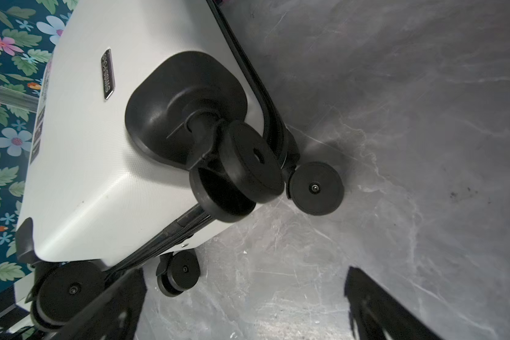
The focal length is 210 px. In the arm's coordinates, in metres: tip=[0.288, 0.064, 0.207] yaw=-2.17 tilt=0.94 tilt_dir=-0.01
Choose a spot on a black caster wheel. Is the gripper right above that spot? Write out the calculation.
Black caster wheel: at (316, 187)
Spot straight below the gripper: (340, 243)
Error right in the picture ≈ -0.009 m
Error up in the picture ≈ 0.059 m
Picture right, in the arm's axes = (cos(yaw), sin(yaw)) = (cos(-2.17), sin(-2.17)) = (-0.564, -0.826)
Picture up, in the arm's axes = (-sin(yaw), cos(yaw)) = (0.826, -0.564)
Move = error right × picture right + error up × picture up = -0.009 × (-0.564, -0.826) + 0.059 × (0.826, -0.564) = (0.054, -0.026) m
New position = tip + move = (0.288, 0.064) + (0.054, -0.026) = (0.342, 0.038) m
Distance to move = √(0.054² + (-0.026)²) = 0.060 m
Lined up (within 0.02 m)? 0.060 ≥ 0.02, so no
